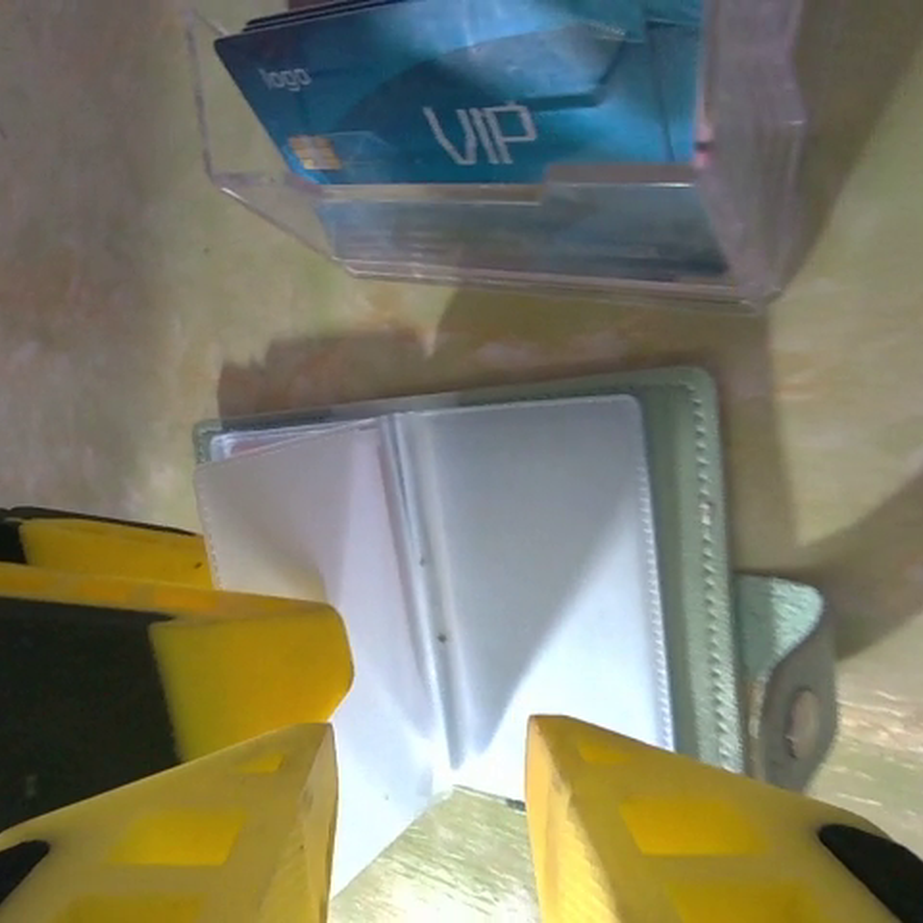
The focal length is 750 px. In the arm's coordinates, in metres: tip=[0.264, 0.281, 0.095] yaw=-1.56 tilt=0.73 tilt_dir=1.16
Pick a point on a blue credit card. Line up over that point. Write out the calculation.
Blue credit card: at (383, 91)
Spot straight below the gripper: (662, 596)
Offset right in the picture ≈ -0.040 m
Offset up in the picture ≈ 0.095 m
Picture right, in the arm's axes = (cos(yaw), sin(yaw)) = (cos(-1.56), sin(-1.56)) = (0.011, -1.000)
Picture up, in the arm's axes = (-sin(yaw), cos(yaw)) = (1.000, 0.011)
Move = offset right · picture right + offset up · picture up = -0.040 · (0.011, -1.000) + 0.095 · (1.000, 0.011) = (0.095, 0.041) m
Goal = tip + move = (0.264, 0.281) + (0.095, 0.041) = (0.359, 0.322) m
Distance to move = √(0.095² + 0.041²) = 0.103 m
Lined up to begin with (within 0.02 m)? 0.103 ≥ 0.02, so no
